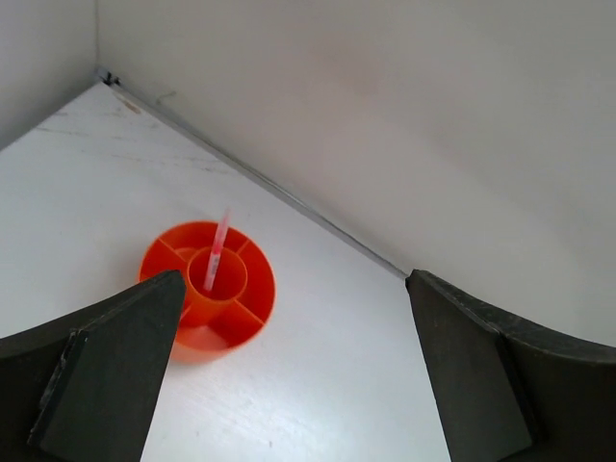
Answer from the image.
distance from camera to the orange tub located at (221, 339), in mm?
approximately 449 mm

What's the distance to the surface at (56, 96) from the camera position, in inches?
approximately 20.6 in

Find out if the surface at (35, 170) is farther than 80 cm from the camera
no

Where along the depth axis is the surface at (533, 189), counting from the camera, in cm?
approximately 49.1 cm

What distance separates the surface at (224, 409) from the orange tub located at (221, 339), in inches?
approximately 3.2 in

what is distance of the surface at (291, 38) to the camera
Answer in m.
approximately 0.455 m

